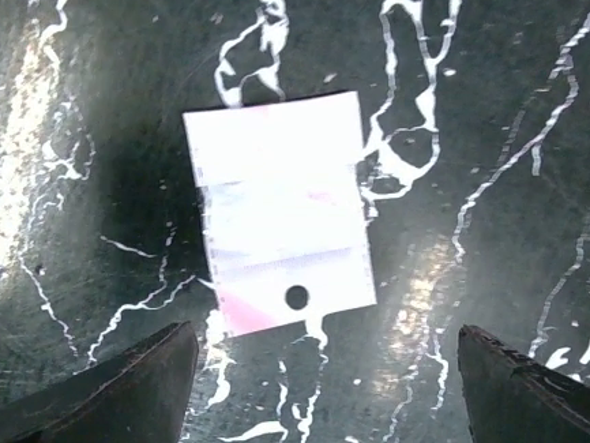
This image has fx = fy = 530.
From the viewpoint of this photo, pixel column 224, row 161 is 15.9 centimetres away.
The camera is separated from pixel column 451, row 17 by 16.4 centimetres.
A straight line from pixel column 96, row 42 to pixel column 506, row 10 would be 12.2 centimetres long.
